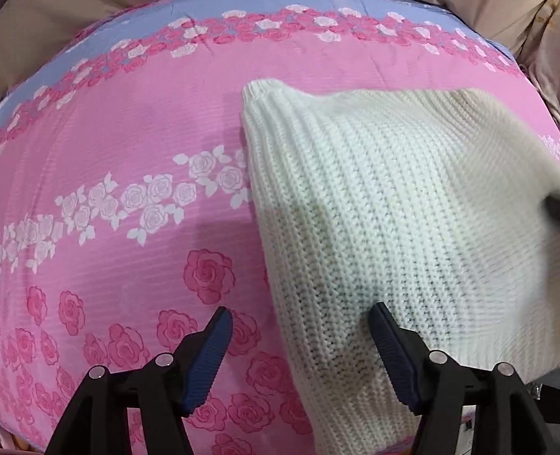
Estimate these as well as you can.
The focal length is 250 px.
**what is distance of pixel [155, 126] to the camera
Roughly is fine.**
21 cm

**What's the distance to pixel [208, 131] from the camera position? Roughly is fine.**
21 cm

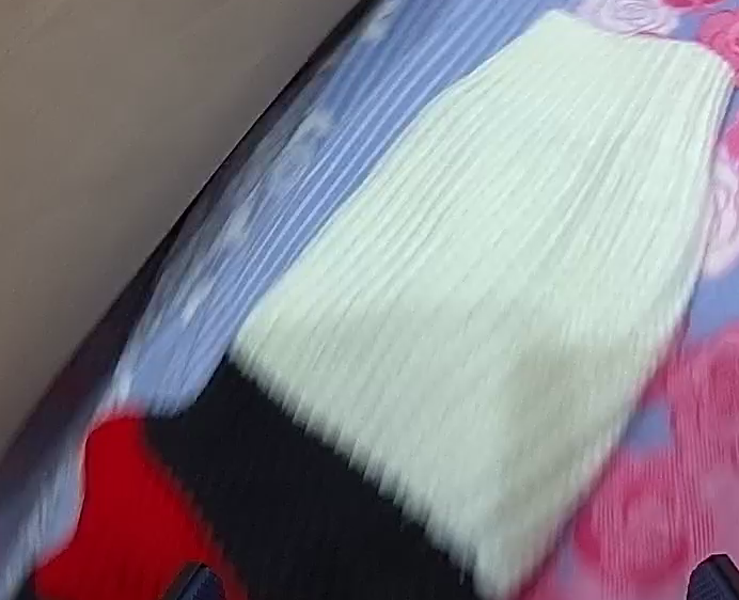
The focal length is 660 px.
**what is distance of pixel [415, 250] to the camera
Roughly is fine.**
18 cm

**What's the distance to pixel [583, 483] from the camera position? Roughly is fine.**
13 cm

